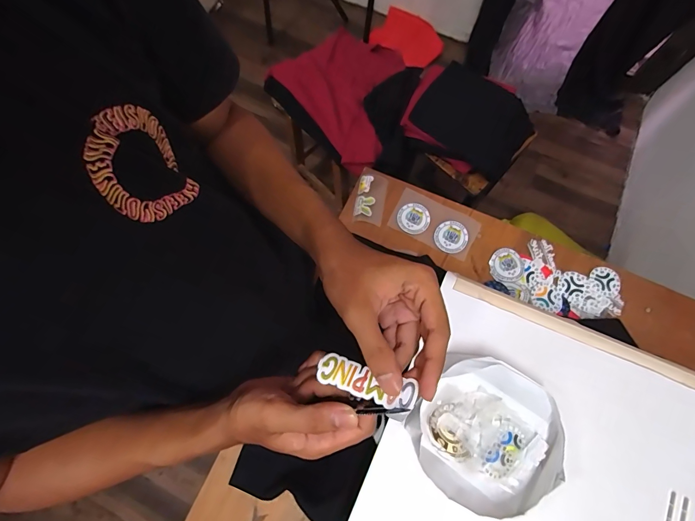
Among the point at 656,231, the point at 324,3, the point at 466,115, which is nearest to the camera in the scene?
the point at 466,115

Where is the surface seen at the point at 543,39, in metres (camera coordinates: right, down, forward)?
(0.945, -1.065, 1.720)

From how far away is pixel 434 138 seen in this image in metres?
1.03

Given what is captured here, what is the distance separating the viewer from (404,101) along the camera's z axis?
3.392 feet

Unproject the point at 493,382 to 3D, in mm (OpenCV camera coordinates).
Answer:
(200, 167, 490)

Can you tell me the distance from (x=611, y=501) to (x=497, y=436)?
6.42 inches

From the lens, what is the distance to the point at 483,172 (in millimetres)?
1032

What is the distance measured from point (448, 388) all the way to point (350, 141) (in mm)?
819

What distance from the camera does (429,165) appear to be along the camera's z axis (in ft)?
3.51

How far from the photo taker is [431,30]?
6.049 feet

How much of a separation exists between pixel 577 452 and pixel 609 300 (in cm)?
34.6

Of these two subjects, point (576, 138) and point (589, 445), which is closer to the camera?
point (589, 445)

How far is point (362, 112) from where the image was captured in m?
1.09

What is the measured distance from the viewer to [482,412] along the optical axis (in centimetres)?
48.3

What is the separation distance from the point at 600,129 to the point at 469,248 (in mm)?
1599

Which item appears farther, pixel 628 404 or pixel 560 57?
pixel 560 57

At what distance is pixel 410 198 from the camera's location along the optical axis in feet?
2.50

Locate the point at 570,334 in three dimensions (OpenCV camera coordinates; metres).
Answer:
(0.323, 0.107, 0.518)

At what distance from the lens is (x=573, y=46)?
1709mm

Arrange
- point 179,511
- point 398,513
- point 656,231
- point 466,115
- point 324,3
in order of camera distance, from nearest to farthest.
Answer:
point 398,513, point 466,115, point 179,511, point 656,231, point 324,3

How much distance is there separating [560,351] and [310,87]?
100.0cm

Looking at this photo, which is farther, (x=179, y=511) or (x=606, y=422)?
(x=179, y=511)

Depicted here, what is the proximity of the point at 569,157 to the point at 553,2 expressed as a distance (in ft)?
2.21
